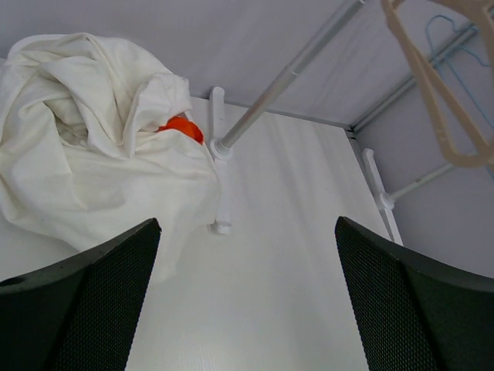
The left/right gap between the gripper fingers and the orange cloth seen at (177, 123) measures 10.4 centimetres left.
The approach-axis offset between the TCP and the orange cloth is 27.9 centimetres.
